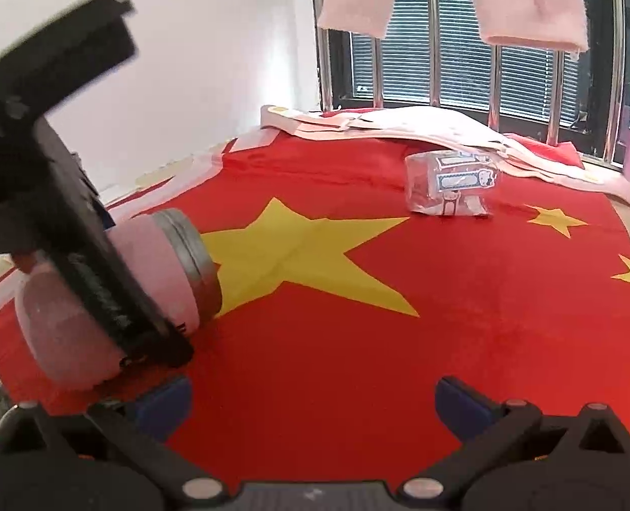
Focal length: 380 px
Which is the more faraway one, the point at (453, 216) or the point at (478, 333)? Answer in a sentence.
The point at (453, 216) is further away.

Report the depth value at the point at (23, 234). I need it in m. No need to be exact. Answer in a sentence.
It's about 0.13 metres away.

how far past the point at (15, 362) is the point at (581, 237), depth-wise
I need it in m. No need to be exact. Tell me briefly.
Around 0.11 metres deeper.

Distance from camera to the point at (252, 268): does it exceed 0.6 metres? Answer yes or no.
no

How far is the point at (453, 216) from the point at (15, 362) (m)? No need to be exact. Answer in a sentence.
It's about 0.43 metres.

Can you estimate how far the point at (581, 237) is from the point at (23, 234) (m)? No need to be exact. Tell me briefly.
Around 0.46 metres.

